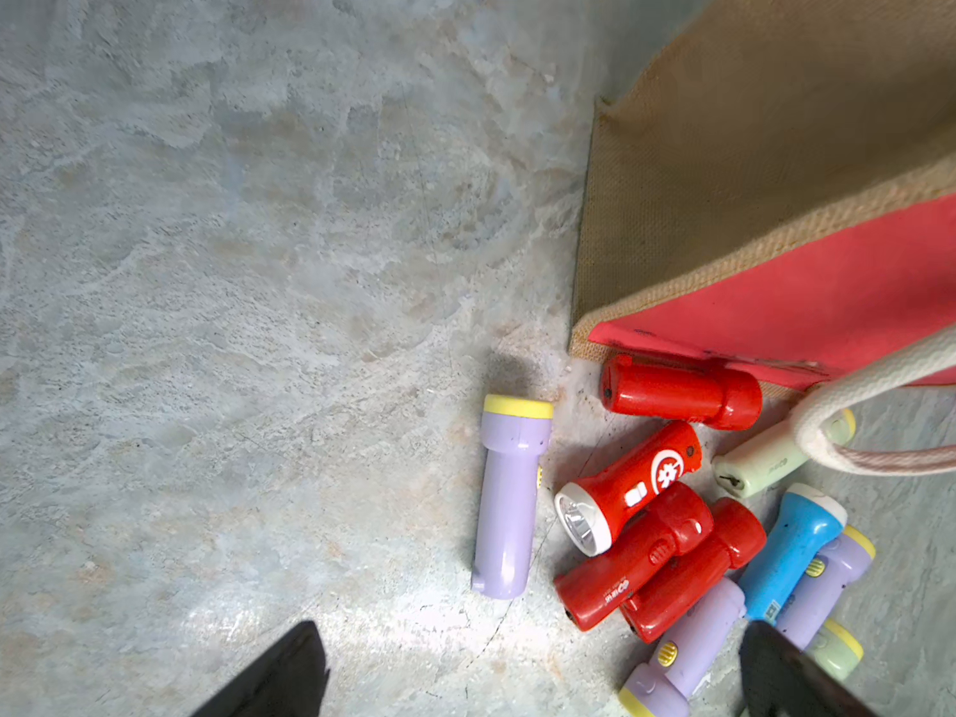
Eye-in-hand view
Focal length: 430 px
The gap from the gripper tips to the red flashlight at column 672, row 526 is around 23.5 centimeters.
The off-center distance of the lilac plastic flashlight at column 514, row 420 from the gripper centerline is 0.9 centimeters to the left.
